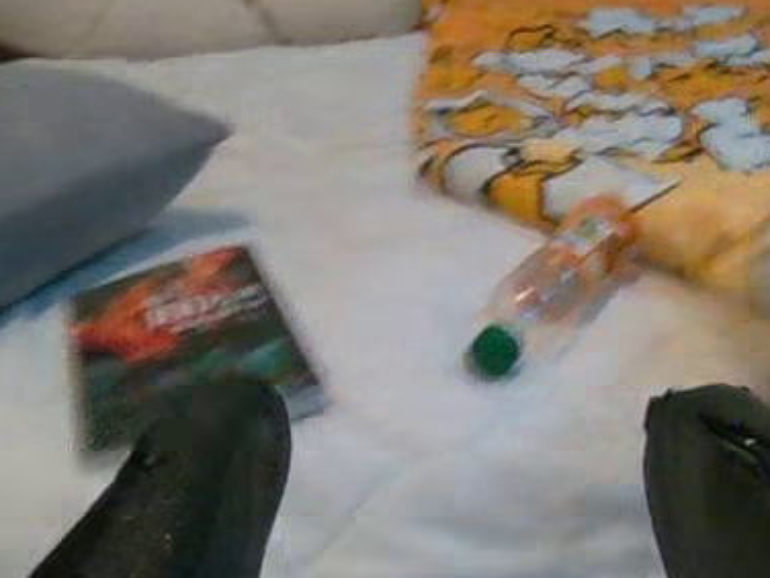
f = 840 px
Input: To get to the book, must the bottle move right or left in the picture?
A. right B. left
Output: B. left
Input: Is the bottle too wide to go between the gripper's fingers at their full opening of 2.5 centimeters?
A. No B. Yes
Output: B. Yes
